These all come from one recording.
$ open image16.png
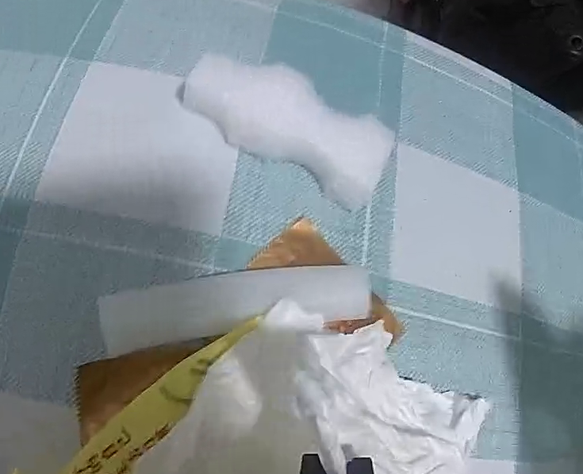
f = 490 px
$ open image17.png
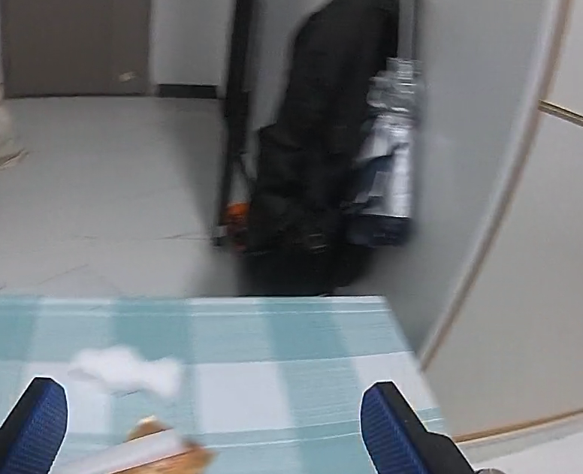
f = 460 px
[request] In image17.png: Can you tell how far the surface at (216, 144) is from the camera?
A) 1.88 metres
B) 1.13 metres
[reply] A
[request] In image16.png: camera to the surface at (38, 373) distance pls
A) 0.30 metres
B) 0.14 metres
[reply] B
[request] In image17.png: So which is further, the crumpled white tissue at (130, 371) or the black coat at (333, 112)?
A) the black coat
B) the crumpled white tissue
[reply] A
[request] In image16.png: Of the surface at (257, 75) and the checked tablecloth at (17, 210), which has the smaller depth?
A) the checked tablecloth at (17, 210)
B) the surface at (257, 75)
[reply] A
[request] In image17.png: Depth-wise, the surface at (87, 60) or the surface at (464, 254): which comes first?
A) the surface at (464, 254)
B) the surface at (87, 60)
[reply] A
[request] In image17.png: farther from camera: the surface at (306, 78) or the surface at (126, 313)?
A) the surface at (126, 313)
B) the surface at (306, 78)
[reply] B
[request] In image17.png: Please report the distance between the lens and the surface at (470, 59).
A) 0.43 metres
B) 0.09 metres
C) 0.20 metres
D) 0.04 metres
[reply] A
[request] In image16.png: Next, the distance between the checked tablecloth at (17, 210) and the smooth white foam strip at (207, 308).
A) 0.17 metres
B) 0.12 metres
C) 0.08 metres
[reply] C
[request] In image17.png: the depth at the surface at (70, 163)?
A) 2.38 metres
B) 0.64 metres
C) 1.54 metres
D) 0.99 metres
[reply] C
